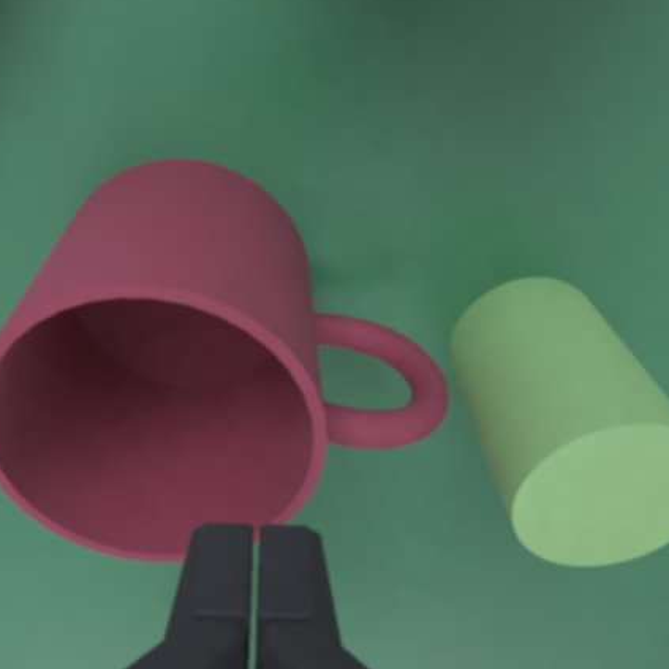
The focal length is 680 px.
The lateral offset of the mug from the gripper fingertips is 0.03 metres to the left.
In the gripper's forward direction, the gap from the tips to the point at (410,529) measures 0.13 metres.
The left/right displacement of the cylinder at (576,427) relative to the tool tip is 0.07 metres to the right.
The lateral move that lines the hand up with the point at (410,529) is 0.06 metres to the right.
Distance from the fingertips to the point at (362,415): 0.07 metres.
